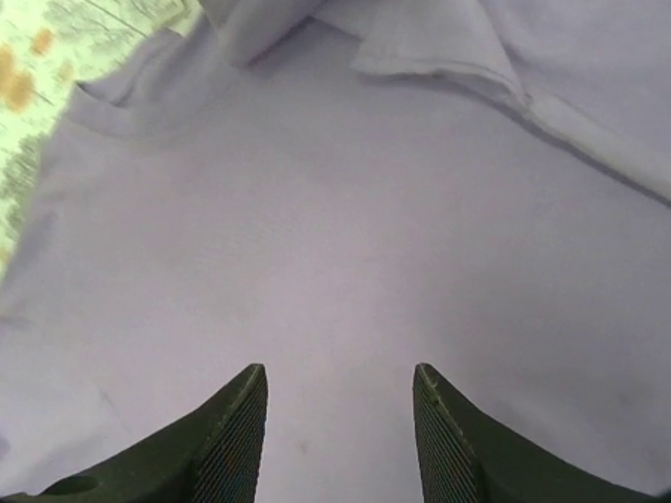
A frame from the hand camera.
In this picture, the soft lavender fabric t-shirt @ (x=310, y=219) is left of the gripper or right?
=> left
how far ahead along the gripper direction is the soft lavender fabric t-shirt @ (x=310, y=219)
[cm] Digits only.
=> 12.4
